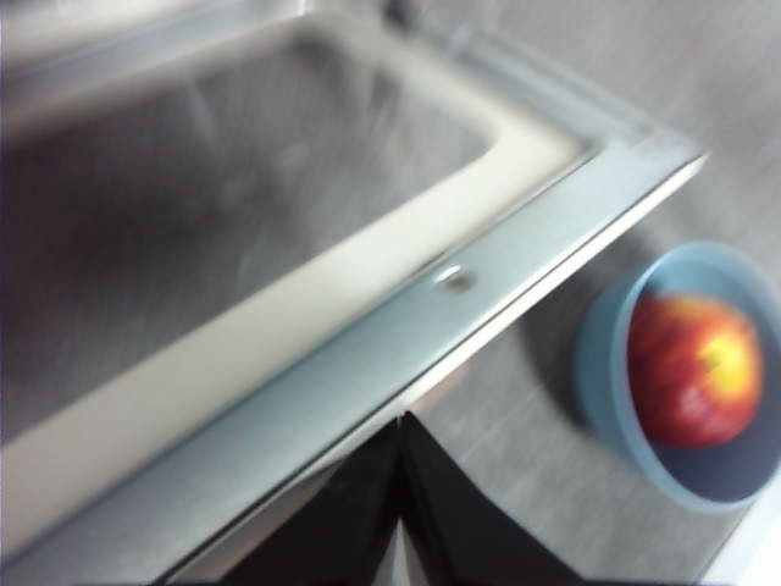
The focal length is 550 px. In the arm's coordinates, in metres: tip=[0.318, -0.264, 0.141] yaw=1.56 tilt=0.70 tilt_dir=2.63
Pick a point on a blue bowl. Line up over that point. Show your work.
Blue bowl: pixel (604, 368)
Spot straight below the gripper: (293, 431)
Gap right in the picture ≈ 0.135 m
Gap up in the picture ≈ 0.026 m
Picture right, in the arm's axes = (cos(yaw), sin(yaw)) = (cos(1.56), sin(1.56)) = (0.011, 1.000)
Picture up, in the arm's axes = (-sin(yaw), cos(yaw)) = (-1.000, 0.011)
Move = gap right × picture right + gap up × picture up = 0.135 × (0.011, 1.000) + 0.026 × (-1.000, 0.011) = (-0.025, 0.135) m
Goal = tip + move = (0.318, -0.264) + (-0.025, 0.135) = (0.293, -0.129) m
Length of the move = √((-0.025)² + 0.135²) = 0.137 m
Lined up before the move (within 0.02 m)? 0.137 ≥ 0.02, so no
